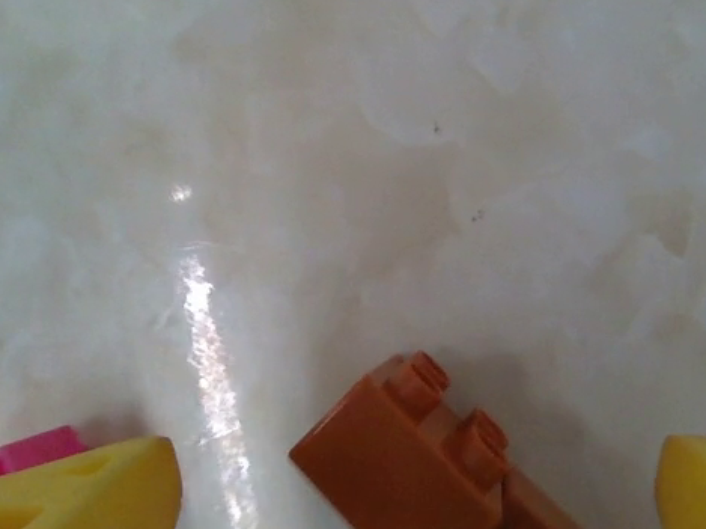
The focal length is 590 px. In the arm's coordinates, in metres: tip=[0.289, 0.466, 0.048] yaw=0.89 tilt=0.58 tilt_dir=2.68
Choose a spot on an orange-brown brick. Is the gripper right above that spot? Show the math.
Orange-brown brick: at (438, 480)
Going straight down, the gripper lands at: (421, 463)
Gap right in the image ≈ 0.002 m
Gap up in the image ≈ -0.002 m
Image right, in the arm's axes = (cos(yaw), sin(yaw)) = (cos(0.89), sin(0.89)) = (0.629, 0.777)
Image up, in the arm's axes = (-sin(yaw), cos(yaw)) = (-0.777, 0.629)
Move = gap right × image right + gap up × image up = 0.002 × (0.629, 0.777) + (-0.002) × (-0.777, 0.629) = (0.003, 0.000) m
New position = tip + move = (0.289, 0.466) + (0.003, 0.000) = (0.292, 0.466) m
Distance to move = √(0.003² + 0.000²) = 0.003 m
Lined up (within 0.02 m)? 0.003 < 0.02, so yes
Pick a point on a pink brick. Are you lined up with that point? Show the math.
Pink brick: at (9, 454)
Going straight down, the gripper lands at: (421, 463)
Gap right in the image ≈ -0.081 m
Gap up in the image ≈ -0.003 m
Image right, in the arm's axes = (cos(yaw), sin(yaw)) = (cos(0.89), sin(0.89)) = (0.629, 0.777)
Image up, in the arm's axes = (-sin(yaw), cos(yaw)) = (-0.777, 0.629)
Move = gap right × image right + gap up × image up = -0.081 × (0.629, 0.777) + (-0.003) × (-0.777, 0.629) = (-0.049, -0.065) m
New position = tip + move = (0.289, 0.466) + (-0.049, -0.065) = (0.240, 0.401) m
Distance to move = √((-0.049)² + (-0.065)²) = 0.081 m
Lined up (within 0.02 m)? 0.081 ≥ 0.02, so no
